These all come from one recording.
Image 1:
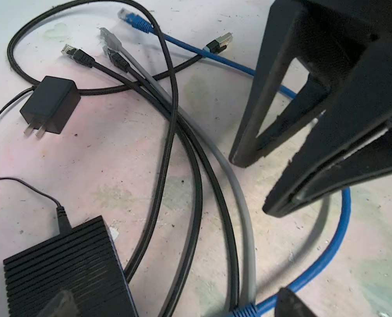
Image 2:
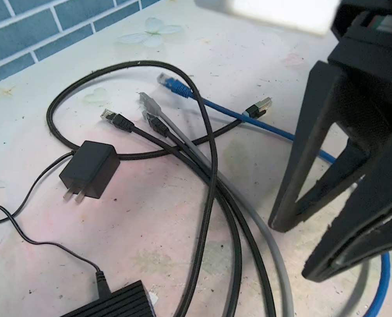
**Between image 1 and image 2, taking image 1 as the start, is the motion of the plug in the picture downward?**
yes

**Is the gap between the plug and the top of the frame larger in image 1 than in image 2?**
no

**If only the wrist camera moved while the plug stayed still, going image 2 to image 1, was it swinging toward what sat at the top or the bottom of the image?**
the bottom

